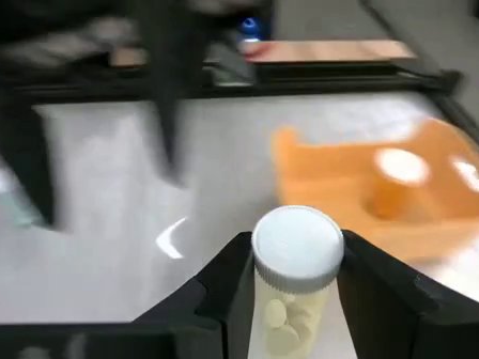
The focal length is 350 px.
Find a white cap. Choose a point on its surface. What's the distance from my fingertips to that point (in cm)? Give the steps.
Where the fingertips would meet: pixel (302, 249), depth: about 10.9 cm
White cap: pixel (297, 240), depth: about 9.7 cm
Forward = object depth - fingertip depth = 9.7 - 10.9 = -1.2 cm
Right of the fingertips: about -0.2 cm
Down from the fingertips: about -0.4 cm
Distance = sqrt(forward^2 + right^2 + down^2) = sqrt((-1.2)^2 + (-0.2)^2 + (-0.4)^2) = 1.3 cm
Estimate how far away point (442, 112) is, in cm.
52.5
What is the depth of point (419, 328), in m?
0.063
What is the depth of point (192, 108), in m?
0.499
